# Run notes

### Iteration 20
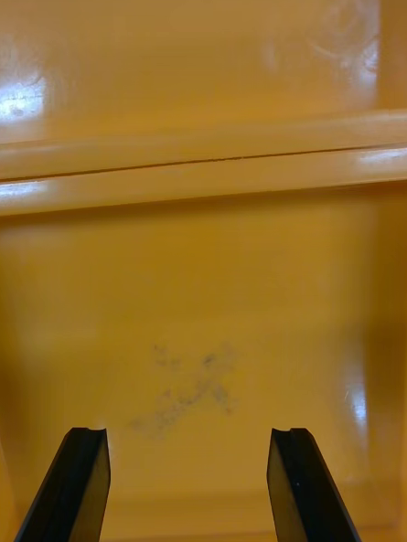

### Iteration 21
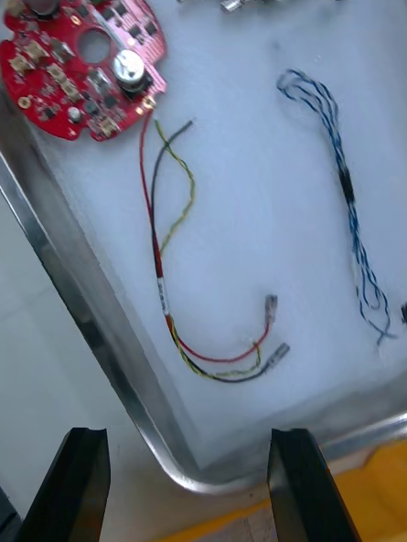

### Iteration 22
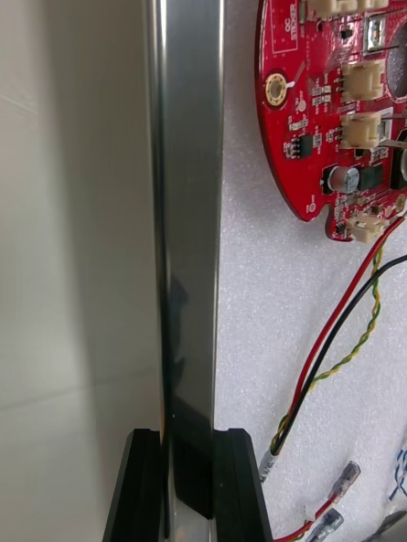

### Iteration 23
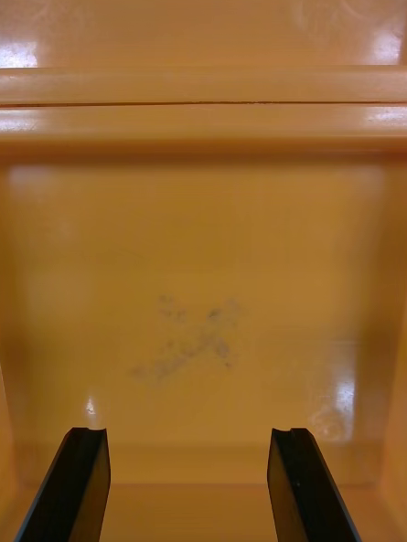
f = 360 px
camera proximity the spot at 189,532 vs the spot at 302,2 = spot at 302,2
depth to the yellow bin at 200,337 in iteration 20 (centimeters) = 24.7
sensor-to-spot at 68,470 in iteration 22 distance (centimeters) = 12.6
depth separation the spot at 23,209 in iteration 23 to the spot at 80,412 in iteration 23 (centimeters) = 4.4
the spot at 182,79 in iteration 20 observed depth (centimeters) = 20.7
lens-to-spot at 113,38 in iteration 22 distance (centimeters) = 8.3
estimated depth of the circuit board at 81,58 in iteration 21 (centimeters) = 19.4
